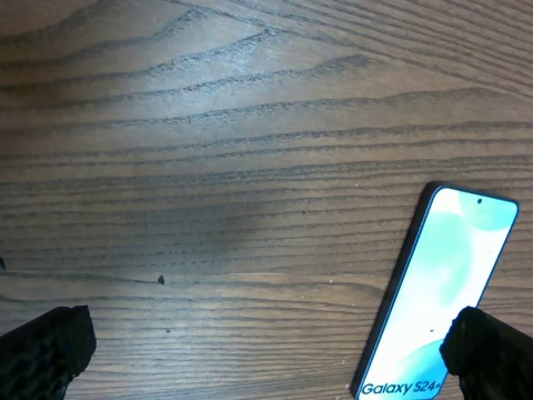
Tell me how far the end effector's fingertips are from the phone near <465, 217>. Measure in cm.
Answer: 17.9
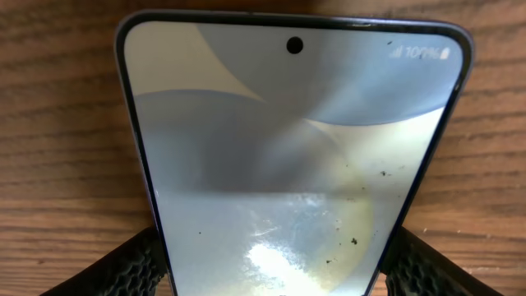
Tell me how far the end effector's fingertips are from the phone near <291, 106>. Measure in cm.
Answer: 5.4
